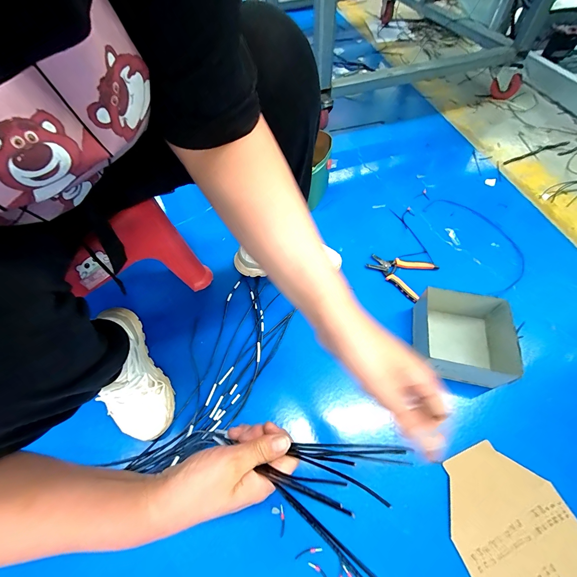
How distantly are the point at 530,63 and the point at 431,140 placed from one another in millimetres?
441

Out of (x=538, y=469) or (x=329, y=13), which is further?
(x=329, y=13)

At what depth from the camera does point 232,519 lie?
0.469 m

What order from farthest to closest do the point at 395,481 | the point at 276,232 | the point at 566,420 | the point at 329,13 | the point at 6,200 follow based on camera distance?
1. the point at 329,13
2. the point at 566,420
3. the point at 395,481
4. the point at 276,232
5. the point at 6,200

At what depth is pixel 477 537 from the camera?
427 mm

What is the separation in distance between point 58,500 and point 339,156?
3.243ft

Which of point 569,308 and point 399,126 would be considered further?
point 399,126

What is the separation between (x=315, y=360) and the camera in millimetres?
595

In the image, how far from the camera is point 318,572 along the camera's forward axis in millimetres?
418

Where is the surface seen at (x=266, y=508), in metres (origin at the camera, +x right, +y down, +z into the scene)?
(-0.036, 0.360, 0.462)

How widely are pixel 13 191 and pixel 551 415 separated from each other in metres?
0.796

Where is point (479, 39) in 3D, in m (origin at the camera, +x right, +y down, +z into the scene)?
(0.720, -0.938, 1.068)

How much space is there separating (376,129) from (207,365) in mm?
979

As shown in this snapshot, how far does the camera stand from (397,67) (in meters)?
1.216

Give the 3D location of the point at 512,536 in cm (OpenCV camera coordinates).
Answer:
(33.8, 37.4, 42.7)

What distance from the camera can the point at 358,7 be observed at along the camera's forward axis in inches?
59.54

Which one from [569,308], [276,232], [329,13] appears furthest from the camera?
[329,13]

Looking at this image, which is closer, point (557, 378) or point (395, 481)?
point (395, 481)

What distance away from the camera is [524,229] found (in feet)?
2.446

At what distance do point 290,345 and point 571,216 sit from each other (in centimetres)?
82.2

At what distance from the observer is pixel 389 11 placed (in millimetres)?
1381

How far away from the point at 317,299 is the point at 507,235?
745 millimetres

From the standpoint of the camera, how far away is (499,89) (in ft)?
3.376
